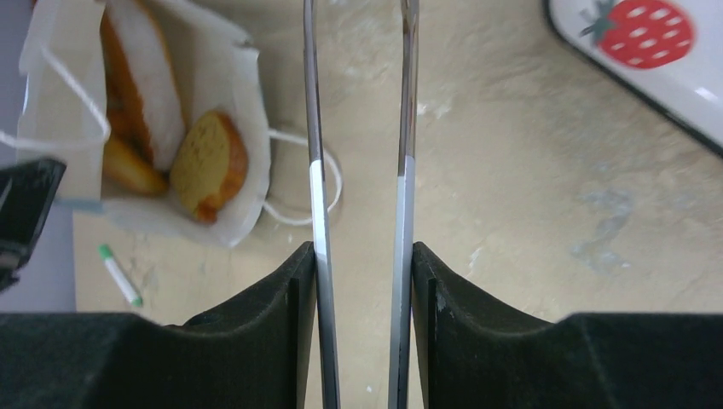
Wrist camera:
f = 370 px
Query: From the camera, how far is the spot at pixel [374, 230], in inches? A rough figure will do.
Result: Roughly 13 inches from the viewpoint.
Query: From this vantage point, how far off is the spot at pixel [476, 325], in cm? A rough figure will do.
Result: 6 centimeters or so.
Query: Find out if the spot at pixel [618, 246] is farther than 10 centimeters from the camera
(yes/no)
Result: Yes.
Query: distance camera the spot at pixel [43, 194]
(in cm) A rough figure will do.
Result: Roughly 25 centimeters.
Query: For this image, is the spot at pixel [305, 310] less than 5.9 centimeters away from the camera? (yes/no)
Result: No.
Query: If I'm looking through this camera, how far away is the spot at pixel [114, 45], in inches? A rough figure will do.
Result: That's 14 inches.
